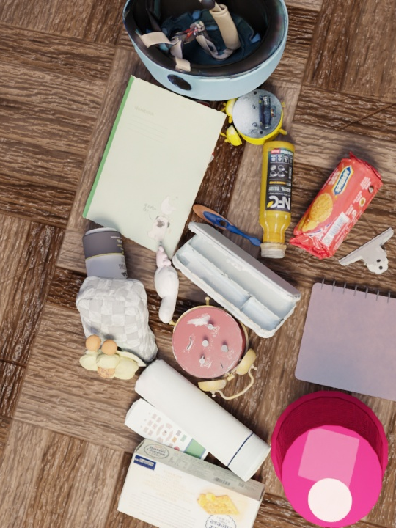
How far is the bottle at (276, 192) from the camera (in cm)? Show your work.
Opposite edges: (278, 140), (273, 258)
Actual span across the line of sight ≈ 19.2 cm
Apparent span = sqrt((278 - 273)^2 + (258 - 140)^2) = 118 px
Focal length ≈ 670 px
Depth = focal length * actual span / apparent span = 670 * 19.2 / 118 = 109.0 cm
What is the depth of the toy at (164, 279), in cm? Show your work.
Opposite edges: (163, 247), (163, 322)
Actual span across the line of sight ≈ 12.3 cm
Apparent span = 322 - 247 = 75 px
Depth = focal length * actual span / apparent span = 670 * 12.3 / 75 = 109.9 cm
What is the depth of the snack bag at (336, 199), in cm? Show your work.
Opposite edges: (368, 163), (308, 252)
Actual span across the line of sight ≈ 17.2 cm
Apparent span = sqrt((368 - 308)^2 + (252 - 163)^2) = 107 px
Depth = focal length * actual span / apparent span = 670 * 17.2 / 107 = 107.7 cm
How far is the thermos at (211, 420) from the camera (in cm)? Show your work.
Opposite edges: (142, 371), (260, 466)
Actual span across the line of sight ≈ 23.8 cm
Apparent span = sqrt((260 - 142)^2 + (466 - 371)^2) = 151 px
Depth = focal length * actual span / apparent span = 670 * 23.8 / 151 = 105.6 cm
